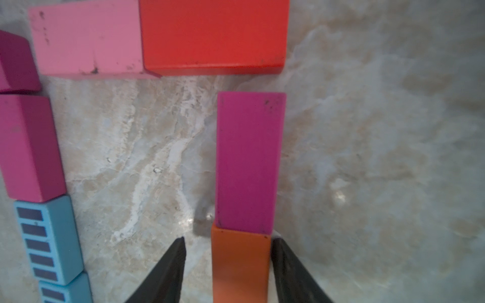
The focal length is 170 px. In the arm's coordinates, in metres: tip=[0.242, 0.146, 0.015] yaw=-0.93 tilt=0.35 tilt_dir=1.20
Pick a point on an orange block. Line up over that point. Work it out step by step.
Orange block: at (240, 264)
Where the gripper would land: (233, 248)
Gap right in the picture ≈ 0.005 m
Gap up in the picture ≈ -0.002 m
Picture right, in the arm's axes = (cos(yaw), sin(yaw)) = (cos(-0.93), sin(-0.93)) = (0.598, -0.802)
Picture up, in the arm's axes = (-sin(yaw), cos(yaw)) = (0.802, 0.598)
Move = gap right * picture right + gap up * picture up = 0.005 * (0.598, -0.802) + (-0.002) * (0.802, 0.598) = (0.001, -0.005) m
Goal = tip + move = (0.242, 0.146) + (0.001, -0.005) = (0.243, 0.141) m
Length of the move = sqrt(0.001^2 + (-0.005)^2) = 0.005 m
Lined up already (within 0.02 m)? 0.005 < 0.02, so yes
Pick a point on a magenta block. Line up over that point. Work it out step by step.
Magenta block: at (249, 162)
Where the gripper would land: (233, 248)
Gap right in the picture ≈ 0.009 m
Gap up in the picture ≈ 0.048 m
Picture right, in the arm's axes = (cos(yaw), sin(yaw)) = (cos(-0.93), sin(-0.93)) = (0.598, -0.802)
Picture up, in the arm's axes = (-sin(yaw), cos(yaw)) = (0.802, 0.598)
Move = gap right * picture right + gap up * picture up = 0.009 * (0.598, -0.802) + 0.048 * (0.802, 0.598) = (0.044, 0.021) m
Goal = tip + move = (0.242, 0.146) + (0.044, 0.021) = (0.286, 0.167) m
Length of the move = sqrt(0.044^2 + 0.021^2) = 0.049 m
Lined up already (within 0.02 m)? 0.049 >= 0.02, so no
